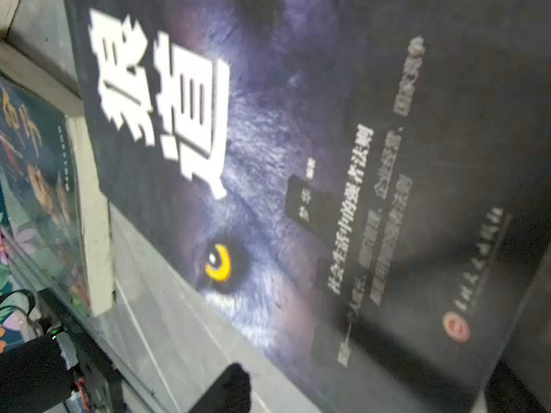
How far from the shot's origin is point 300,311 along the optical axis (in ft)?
0.42

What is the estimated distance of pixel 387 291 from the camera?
0.313ft

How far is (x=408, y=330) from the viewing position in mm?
95

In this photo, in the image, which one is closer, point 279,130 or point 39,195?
point 279,130

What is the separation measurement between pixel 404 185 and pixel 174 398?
252mm

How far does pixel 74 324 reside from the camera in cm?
42.6

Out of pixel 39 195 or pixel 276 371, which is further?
pixel 39 195

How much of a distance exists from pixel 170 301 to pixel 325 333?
14.3cm

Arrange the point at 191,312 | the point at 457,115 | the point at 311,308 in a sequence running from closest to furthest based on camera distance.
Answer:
the point at 457,115, the point at 311,308, the point at 191,312

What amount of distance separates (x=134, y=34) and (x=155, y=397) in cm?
25.0

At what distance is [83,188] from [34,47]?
12.9 centimetres

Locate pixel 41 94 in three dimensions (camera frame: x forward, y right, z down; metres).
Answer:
(0.268, -0.143, -0.069)

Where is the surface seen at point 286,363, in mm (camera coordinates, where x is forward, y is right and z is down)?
(147, 6, 56)

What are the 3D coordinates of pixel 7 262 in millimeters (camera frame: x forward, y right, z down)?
(683, -397, 76)

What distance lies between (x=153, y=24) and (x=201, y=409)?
0.12 metres

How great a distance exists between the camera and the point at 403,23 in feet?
0.22

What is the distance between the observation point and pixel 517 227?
6.7 cm

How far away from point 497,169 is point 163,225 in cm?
15.7

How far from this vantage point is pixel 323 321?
4.75 inches

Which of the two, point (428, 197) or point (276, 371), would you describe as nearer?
point (428, 197)

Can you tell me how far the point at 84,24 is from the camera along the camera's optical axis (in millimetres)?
187

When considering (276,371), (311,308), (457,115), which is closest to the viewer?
(457,115)

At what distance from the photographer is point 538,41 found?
0.05m
